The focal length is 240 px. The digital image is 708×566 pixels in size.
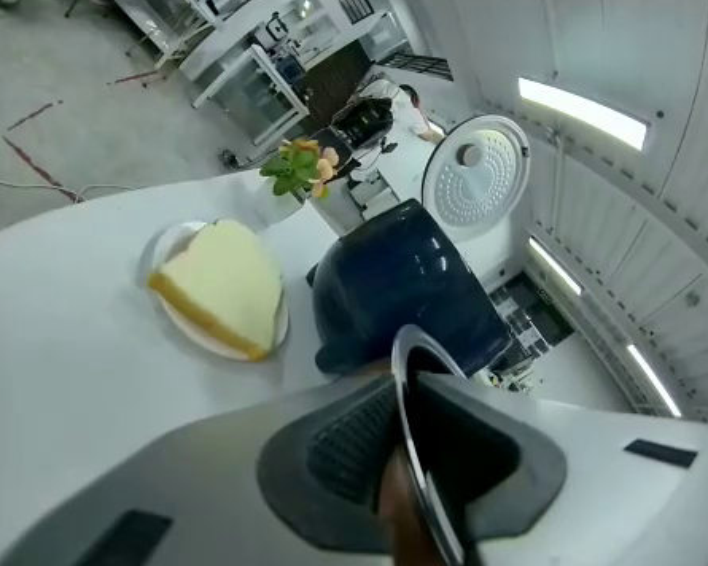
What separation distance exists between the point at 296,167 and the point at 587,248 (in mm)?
3792

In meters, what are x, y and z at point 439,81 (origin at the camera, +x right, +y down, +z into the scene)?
(1.409, -3.629, 3.232)

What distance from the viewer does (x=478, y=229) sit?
0.475m

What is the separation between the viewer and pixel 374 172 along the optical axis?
433.7cm

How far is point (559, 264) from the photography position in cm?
262.2

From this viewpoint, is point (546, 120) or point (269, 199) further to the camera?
point (546, 120)

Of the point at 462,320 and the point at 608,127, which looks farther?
the point at 608,127

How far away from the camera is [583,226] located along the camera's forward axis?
2.155m

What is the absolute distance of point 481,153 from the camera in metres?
0.351

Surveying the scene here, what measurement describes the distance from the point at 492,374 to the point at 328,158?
7.845ft

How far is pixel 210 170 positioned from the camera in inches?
62.35

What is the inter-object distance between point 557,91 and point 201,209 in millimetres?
2183

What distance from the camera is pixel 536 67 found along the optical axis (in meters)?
1.293

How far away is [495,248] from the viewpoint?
3.704 m

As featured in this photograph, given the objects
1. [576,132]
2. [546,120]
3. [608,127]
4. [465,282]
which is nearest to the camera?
[465,282]

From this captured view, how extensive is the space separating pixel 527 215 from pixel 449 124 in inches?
96.80

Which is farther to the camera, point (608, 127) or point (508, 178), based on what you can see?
point (608, 127)

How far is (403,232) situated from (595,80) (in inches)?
92.93

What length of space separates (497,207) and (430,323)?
37.4 centimetres

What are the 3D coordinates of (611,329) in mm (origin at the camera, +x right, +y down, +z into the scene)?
(4023, 902, 2483)

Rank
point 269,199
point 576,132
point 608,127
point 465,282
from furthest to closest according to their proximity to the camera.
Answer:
point 576,132
point 608,127
point 269,199
point 465,282

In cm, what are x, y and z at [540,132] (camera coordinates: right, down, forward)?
(197.7, -163.5, 179.6)

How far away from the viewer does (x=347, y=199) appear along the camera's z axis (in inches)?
175.27
